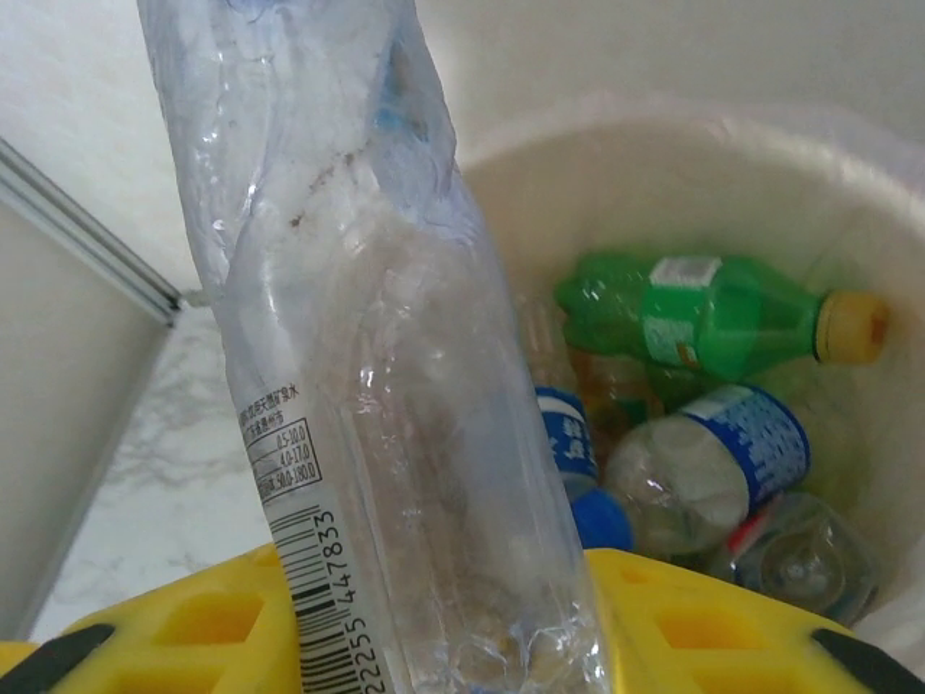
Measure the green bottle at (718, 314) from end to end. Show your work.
True span ≈ 15.9 cm
Endpoints: (560, 283), (880, 347)
Span in pixels = √((880 - 560)² + (347 - 283)²) = 326 px
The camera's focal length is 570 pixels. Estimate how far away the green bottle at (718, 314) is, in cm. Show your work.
Depth = focal length × true span / span in pixels = 570 × 15.9 / 326 = 27.8 cm
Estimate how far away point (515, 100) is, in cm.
47.7
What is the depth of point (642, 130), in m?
0.272
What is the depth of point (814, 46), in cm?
40.7
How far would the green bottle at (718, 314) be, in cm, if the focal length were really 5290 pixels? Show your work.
Depth = focal length × true span / span in pixels = 5290 × 15.9 / 326 = 258.0 cm
